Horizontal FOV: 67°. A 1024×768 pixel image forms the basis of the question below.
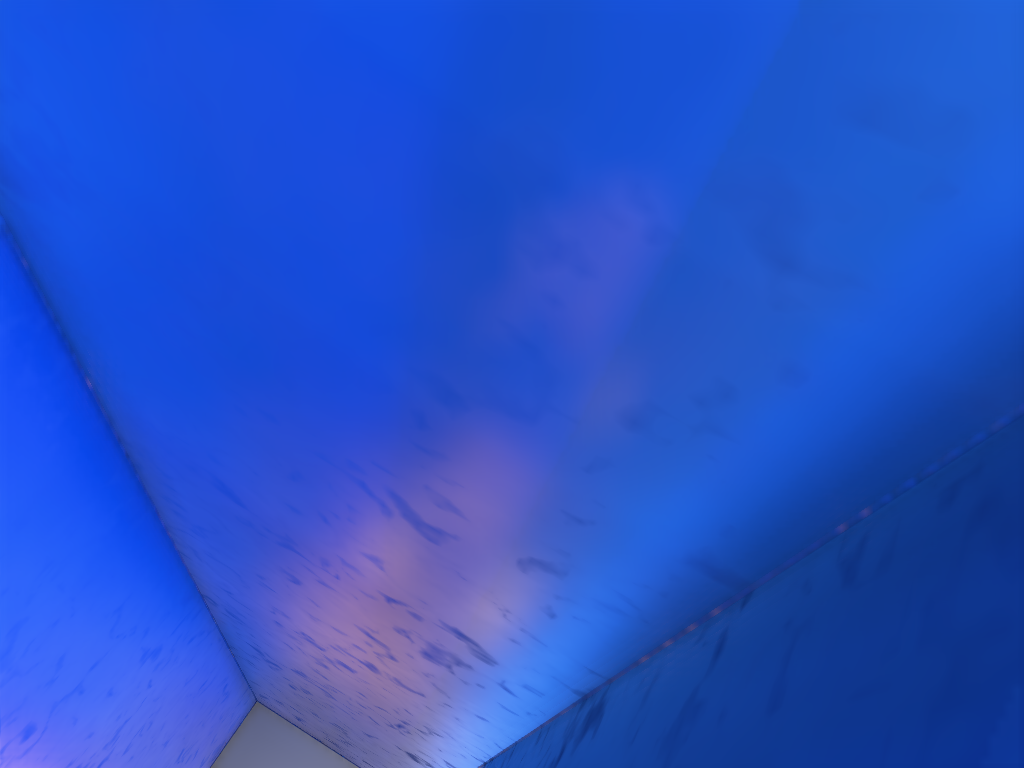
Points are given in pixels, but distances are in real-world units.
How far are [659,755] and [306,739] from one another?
4.423 feet

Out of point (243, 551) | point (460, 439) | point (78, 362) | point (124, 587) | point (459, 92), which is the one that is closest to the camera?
point (459, 92)

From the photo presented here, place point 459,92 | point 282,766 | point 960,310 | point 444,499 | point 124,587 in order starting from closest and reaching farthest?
point 960,310
point 459,92
point 444,499
point 124,587
point 282,766

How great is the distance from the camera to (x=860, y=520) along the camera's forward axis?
0.705 ft

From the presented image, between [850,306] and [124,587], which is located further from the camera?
[124,587]

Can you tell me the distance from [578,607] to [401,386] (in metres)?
0.146

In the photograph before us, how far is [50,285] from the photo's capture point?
39.3 centimetres

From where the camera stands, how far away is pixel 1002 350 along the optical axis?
15.7cm

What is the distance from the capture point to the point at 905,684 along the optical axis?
151 mm

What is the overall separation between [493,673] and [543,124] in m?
0.429

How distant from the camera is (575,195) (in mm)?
182

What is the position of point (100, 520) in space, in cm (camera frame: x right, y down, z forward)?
(-31.0, 10.3, 58.4)

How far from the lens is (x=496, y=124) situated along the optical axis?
178 millimetres

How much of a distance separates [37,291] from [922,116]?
41.7 centimetres

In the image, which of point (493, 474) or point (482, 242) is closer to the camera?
point (482, 242)

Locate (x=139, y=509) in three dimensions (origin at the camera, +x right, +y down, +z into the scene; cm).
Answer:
(-30.3, 10.2, 63.2)

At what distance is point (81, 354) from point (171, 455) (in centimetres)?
9.4

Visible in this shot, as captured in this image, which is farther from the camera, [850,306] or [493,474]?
[493,474]

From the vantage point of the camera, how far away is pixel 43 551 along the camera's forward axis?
0.536 m

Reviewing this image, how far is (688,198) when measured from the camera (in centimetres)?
16.7

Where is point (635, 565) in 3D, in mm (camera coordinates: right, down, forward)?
(48, 71, 304)

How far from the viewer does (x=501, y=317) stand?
230 mm

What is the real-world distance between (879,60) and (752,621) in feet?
0.601
